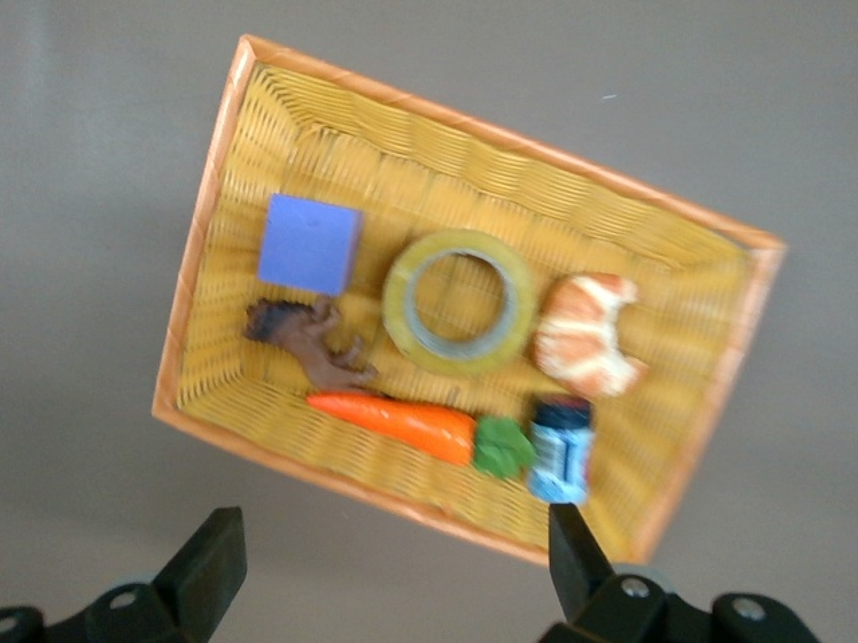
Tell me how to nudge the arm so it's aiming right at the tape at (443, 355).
2.1 centimeters to the right; 0.9 centimeters up
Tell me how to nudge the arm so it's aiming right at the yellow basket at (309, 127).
8.0 centimeters to the left; 18.1 centimeters up
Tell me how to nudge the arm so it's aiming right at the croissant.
12.0 centimeters to the right; 1.3 centimeters up
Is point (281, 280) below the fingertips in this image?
no
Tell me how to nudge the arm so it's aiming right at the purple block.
7.1 centimeters to the left; 9.6 centimeters up
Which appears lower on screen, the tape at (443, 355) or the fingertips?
the fingertips
